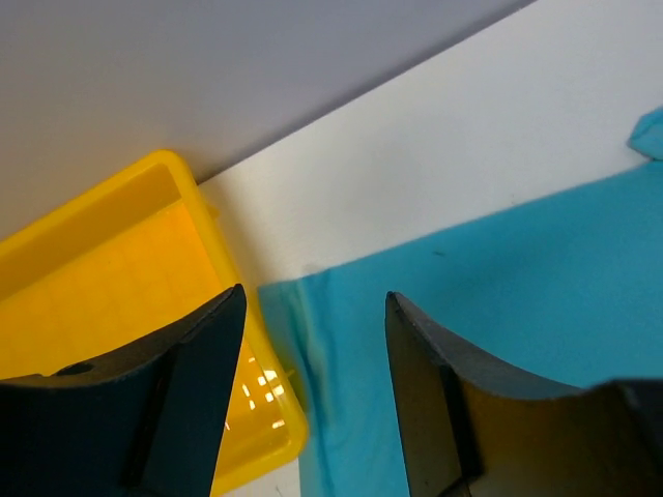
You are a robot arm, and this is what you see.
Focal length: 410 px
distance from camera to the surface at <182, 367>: 3.5 inches.
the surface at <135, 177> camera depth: 11.7 inches.
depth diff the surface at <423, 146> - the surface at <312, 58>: 2.2 inches.
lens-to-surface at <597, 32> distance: 13.0 inches.
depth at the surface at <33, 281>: 13.8 inches.
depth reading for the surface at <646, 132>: 12.3 inches.
